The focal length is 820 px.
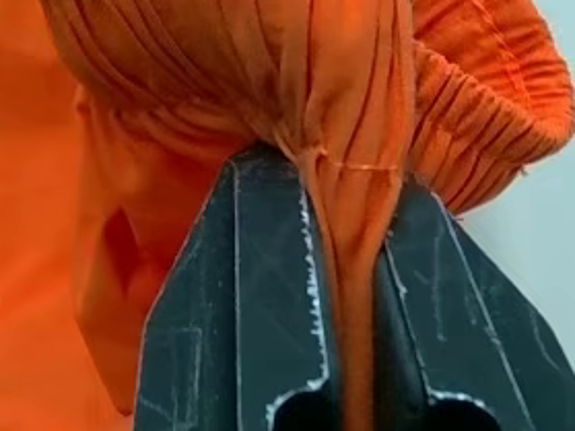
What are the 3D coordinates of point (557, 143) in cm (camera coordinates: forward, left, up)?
(10.9, -3.6, 1.0)

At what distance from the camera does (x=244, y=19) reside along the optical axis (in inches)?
3.13

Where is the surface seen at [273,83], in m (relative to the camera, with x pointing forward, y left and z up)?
(0.082, 0.001, 0.013)

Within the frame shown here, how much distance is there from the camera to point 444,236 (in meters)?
0.07

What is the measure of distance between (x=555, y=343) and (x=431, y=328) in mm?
10

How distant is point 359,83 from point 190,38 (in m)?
0.02

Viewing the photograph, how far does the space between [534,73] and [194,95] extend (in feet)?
0.18

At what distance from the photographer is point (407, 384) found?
0.06 meters

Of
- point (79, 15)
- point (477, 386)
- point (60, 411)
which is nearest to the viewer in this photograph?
point (477, 386)

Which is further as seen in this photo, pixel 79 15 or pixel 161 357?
pixel 79 15

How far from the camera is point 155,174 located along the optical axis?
108 millimetres

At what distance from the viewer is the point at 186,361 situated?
63 mm

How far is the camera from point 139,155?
10.7 centimetres

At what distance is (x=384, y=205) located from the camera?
7.3cm

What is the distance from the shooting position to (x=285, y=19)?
7.8 centimetres

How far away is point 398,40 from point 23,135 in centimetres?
19.3

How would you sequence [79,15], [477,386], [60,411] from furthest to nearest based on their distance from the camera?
[60,411] → [79,15] → [477,386]

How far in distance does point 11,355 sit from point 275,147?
150mm

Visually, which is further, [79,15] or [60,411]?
[60,411]

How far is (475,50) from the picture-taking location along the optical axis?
12.2 centimetres

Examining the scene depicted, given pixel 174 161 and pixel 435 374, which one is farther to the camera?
pixel 174 161

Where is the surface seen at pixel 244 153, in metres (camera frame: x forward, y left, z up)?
(0.084, 0.004, 0.007)
